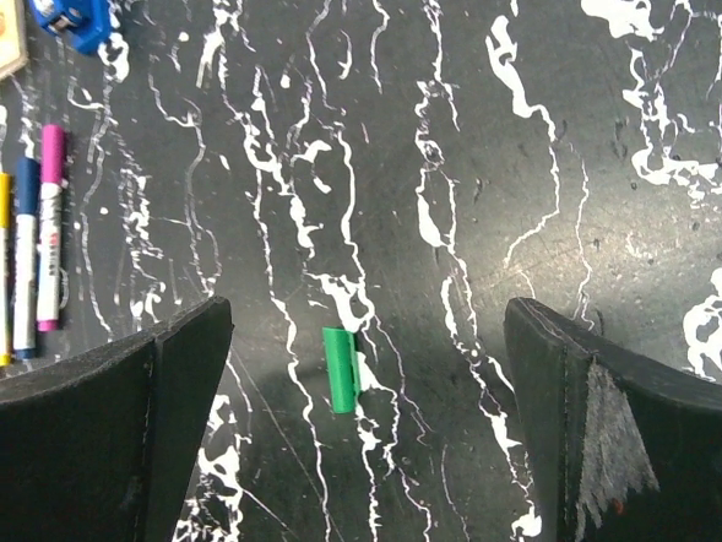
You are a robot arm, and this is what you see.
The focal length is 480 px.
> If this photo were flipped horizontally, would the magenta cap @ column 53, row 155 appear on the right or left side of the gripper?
Right
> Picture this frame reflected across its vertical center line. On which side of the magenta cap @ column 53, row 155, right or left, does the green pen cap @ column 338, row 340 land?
Left
